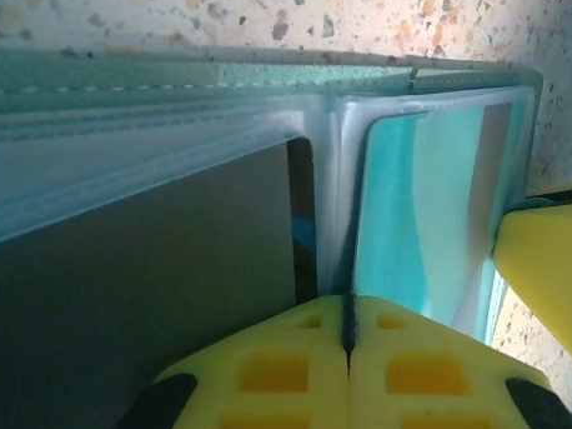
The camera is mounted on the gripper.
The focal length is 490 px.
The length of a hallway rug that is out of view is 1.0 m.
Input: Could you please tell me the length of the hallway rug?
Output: The hallway rug is 1.0 m long.
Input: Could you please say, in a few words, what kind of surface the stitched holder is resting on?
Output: A speckled surface
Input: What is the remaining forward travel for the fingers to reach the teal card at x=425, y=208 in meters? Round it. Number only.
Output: 0.02
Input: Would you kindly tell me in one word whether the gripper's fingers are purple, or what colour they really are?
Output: Yellow
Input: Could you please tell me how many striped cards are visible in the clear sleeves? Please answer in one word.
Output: One
